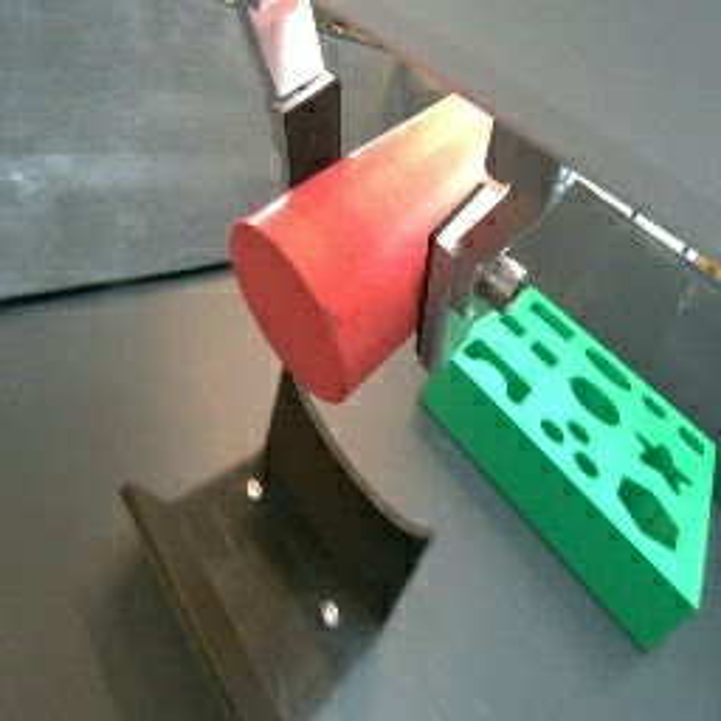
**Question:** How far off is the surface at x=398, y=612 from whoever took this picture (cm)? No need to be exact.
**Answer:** 28 centimeters

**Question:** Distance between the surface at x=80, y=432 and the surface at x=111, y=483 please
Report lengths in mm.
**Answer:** 37 millimeters

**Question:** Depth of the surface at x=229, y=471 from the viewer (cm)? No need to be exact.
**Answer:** 29 centimeters

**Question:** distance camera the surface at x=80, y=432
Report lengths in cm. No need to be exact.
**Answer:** 28 centimeters

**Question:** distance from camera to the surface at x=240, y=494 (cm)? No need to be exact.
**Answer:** 28 centimeters

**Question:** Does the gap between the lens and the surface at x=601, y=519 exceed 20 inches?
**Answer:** nope

